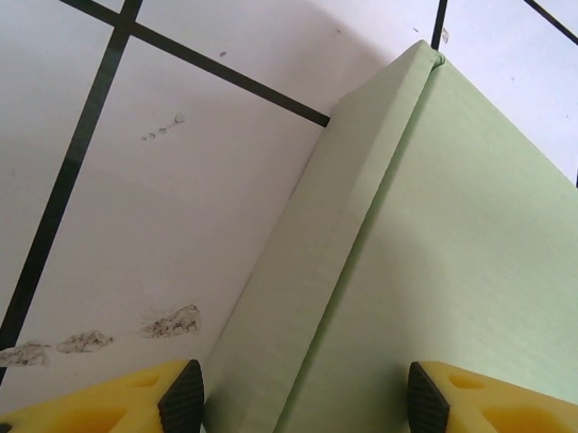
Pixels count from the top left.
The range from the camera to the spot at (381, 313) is 89 mm.
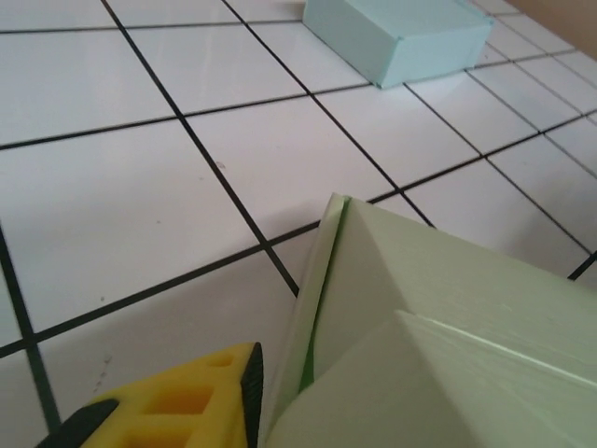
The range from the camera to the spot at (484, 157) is 283 mm.
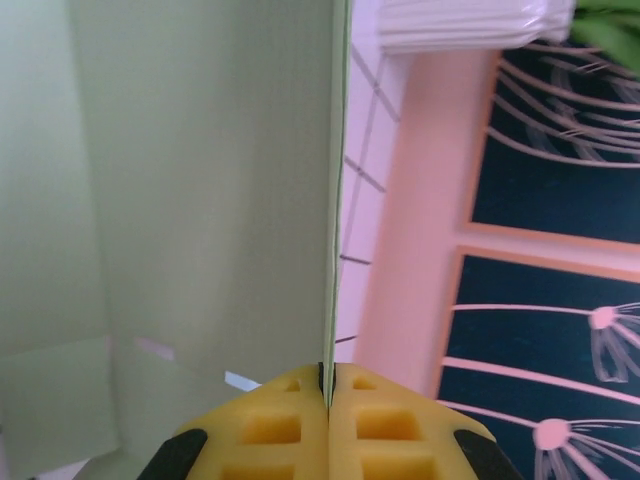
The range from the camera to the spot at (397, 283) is 554 mm.
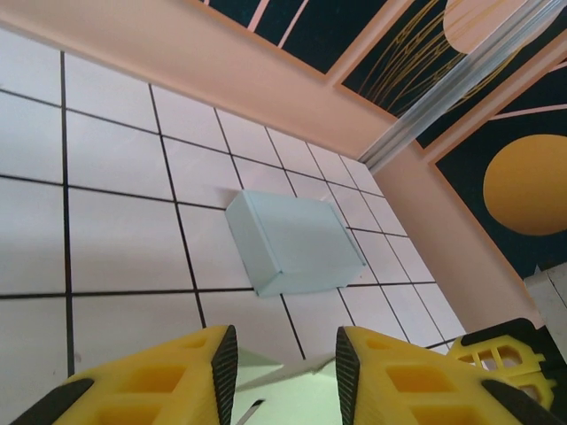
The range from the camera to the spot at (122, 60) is 449 mm.
